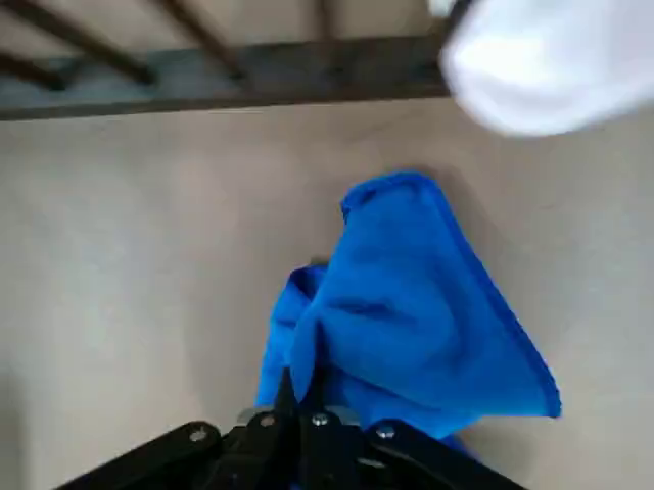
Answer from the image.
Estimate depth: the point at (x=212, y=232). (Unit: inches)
7.4 inches

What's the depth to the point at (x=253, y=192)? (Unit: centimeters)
18.4 centimeters

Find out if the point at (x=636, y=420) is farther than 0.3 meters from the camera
No

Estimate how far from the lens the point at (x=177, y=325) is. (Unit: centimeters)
19.5 centimeters

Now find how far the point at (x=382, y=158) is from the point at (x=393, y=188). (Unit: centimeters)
1.6 centimeters

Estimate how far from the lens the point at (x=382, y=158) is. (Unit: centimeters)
17.8 centimeters

